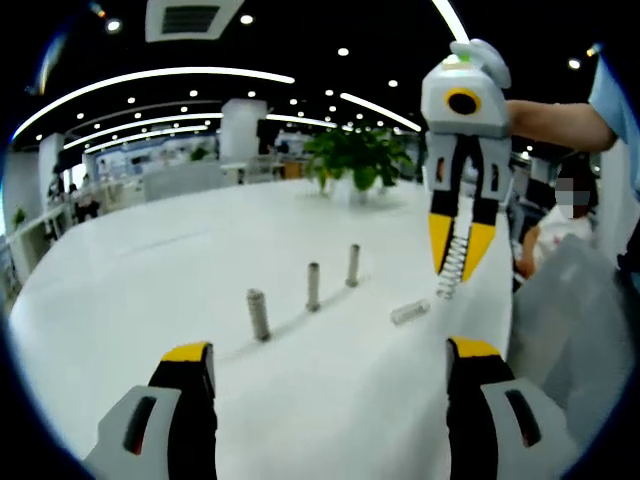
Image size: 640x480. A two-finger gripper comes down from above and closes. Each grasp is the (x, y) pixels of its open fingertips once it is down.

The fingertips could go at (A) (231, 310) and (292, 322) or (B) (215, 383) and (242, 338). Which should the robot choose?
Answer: A

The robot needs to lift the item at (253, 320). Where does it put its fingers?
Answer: [[235, 332], [281, 306]]

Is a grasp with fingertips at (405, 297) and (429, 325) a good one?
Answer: Yes

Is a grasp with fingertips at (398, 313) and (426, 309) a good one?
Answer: No

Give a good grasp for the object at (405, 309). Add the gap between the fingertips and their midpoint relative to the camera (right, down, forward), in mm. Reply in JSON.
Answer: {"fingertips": [[404, 303], [420, 321]], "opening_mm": 35, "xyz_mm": [103, 81, 232]}

